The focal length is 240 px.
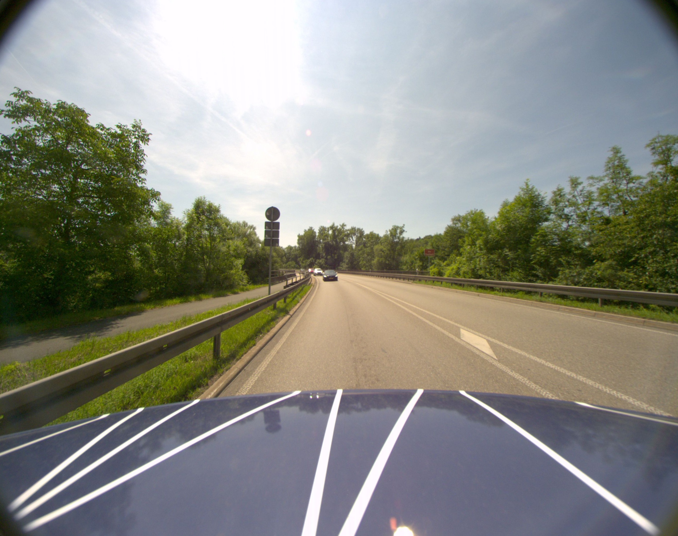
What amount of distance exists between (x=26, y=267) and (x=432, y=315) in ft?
42.6

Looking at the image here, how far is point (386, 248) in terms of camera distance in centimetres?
4984

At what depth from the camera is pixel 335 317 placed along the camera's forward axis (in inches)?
325

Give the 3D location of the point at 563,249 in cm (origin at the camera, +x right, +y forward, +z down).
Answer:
(1154, 1232, -109)

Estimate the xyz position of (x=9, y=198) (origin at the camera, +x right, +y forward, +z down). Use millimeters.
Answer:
(-9626, 6923, -2093)

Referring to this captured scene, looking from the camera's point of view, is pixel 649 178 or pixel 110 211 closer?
pixel 110 211

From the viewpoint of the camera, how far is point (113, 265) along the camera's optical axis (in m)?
8.67

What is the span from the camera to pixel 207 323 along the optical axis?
6.96 m

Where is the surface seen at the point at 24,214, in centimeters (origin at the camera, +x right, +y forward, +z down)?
(-786, 592, -139)

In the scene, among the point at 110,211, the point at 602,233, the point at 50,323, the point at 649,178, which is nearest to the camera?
the point at 50,323

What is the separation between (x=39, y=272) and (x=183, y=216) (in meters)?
7.71

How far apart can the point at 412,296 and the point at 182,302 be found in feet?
37.4

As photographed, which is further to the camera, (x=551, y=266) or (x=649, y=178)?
(x=649, y=178)

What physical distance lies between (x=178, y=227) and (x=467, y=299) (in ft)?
48.1

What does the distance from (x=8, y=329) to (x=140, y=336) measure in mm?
4709

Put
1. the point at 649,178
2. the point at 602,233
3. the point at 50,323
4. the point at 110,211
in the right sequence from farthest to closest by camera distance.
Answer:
the point at 649,178, the point at 602,233, the point at 110,211, the point at 50,323

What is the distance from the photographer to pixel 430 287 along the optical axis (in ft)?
56.3

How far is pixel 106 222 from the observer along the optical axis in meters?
8.02

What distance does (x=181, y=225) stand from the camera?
13862 mm

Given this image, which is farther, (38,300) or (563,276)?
(563,276)

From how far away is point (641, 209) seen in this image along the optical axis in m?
8.58

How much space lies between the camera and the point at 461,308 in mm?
9250

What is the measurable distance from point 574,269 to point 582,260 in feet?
1.81
